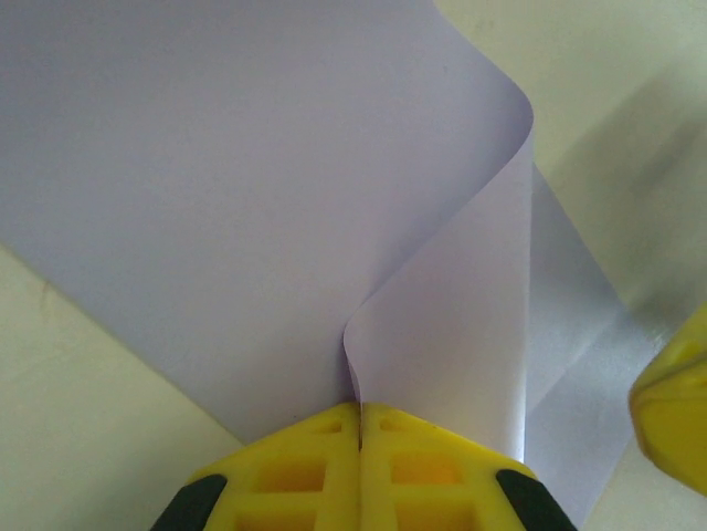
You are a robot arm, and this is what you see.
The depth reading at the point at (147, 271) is 0.08 m.
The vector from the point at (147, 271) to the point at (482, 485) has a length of 0.06 m.
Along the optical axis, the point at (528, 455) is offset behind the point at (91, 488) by 0.04 m.
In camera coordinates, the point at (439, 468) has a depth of 0.07 m.
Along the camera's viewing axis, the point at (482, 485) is 0.06 m out.
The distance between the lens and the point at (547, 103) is 0.12 m.
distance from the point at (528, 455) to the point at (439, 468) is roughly 0.06 m
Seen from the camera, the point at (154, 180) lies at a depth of 0.08 m.
